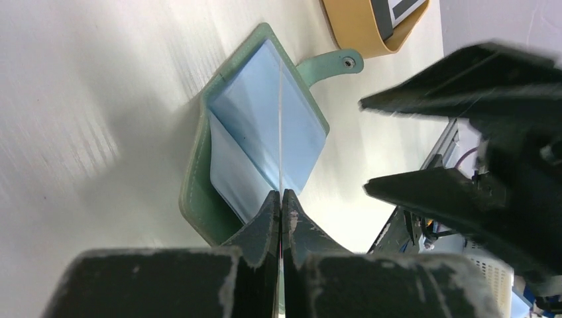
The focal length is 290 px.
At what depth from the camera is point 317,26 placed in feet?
0.792

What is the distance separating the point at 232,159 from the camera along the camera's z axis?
0.171 m

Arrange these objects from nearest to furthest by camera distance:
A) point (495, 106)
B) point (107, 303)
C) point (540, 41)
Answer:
point (107, 303)
point (495, 106)
point (540, 41)

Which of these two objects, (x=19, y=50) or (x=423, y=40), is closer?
(x=19, y=50)

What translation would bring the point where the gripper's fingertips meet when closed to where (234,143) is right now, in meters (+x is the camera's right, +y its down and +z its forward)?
(-0.029, -0.028, 0.023)

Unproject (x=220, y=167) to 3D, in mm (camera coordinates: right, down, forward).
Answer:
(-37, 5, 164)

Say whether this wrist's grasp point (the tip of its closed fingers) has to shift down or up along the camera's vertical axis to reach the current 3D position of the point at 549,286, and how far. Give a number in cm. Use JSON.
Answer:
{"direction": "down", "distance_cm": 4.9}

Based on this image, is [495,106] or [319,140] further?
[319,140]

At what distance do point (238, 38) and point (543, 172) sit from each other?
19.0cm

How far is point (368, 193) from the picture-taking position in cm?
22.0

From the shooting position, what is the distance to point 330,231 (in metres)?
0.265

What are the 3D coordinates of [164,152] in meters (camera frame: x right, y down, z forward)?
(-0.061, -0.004, 0.144)

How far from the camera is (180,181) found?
0.497ft

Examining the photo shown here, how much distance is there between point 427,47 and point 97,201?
0.535 m

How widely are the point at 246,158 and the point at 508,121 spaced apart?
14.1 cm

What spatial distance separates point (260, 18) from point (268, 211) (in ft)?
0.468

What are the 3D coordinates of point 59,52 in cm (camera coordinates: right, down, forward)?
(-8.9, -4.2, 11.1)

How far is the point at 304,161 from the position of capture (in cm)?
21.8

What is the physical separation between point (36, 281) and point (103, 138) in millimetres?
60

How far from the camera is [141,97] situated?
0.135 meters

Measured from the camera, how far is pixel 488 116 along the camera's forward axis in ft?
0.468

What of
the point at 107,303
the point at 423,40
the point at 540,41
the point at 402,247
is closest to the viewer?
the point at 107,303

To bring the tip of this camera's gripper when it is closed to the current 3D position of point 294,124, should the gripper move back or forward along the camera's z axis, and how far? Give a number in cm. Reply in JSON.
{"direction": "forward", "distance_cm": 5.9}

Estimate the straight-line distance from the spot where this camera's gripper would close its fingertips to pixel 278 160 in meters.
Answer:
0.052

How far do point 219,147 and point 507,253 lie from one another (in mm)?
180

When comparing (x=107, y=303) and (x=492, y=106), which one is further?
(x=492, y=106)

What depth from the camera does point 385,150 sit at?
36.1cm
